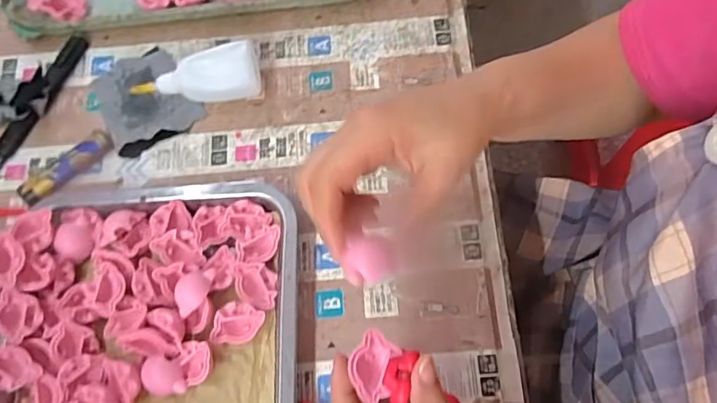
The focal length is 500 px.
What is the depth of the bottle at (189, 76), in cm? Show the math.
Opposite edges: (130, 89), (260, 71)
Actual size ≈ 10.7 cm
Size in the image = √((260 - 130)² + (89 - 71)²) = 131 px
Distance = focal length × actual size / size in the image = 500 × 10.7 / 131 = 40.8 cm
